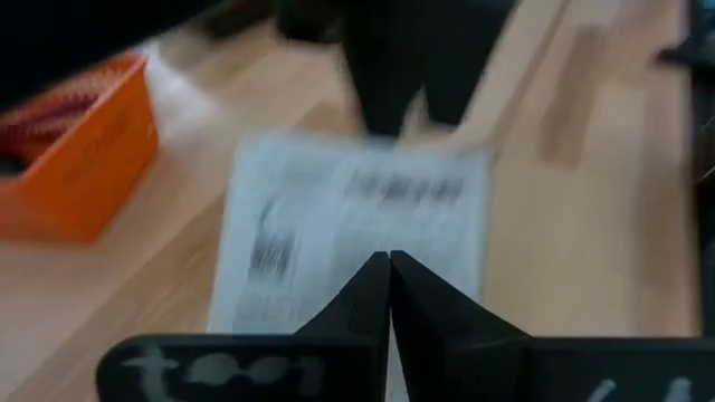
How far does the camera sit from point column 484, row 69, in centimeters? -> Approximately 10.2 cm.
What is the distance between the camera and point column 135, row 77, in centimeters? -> Approximately 20.2 cm.
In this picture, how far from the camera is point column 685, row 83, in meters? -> Approximately 0.271 m.
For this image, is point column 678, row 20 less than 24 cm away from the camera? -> Nope.
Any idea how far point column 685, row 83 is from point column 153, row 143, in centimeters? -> Approximately 38.5 cm.
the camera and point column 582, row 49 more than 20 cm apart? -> Yep.
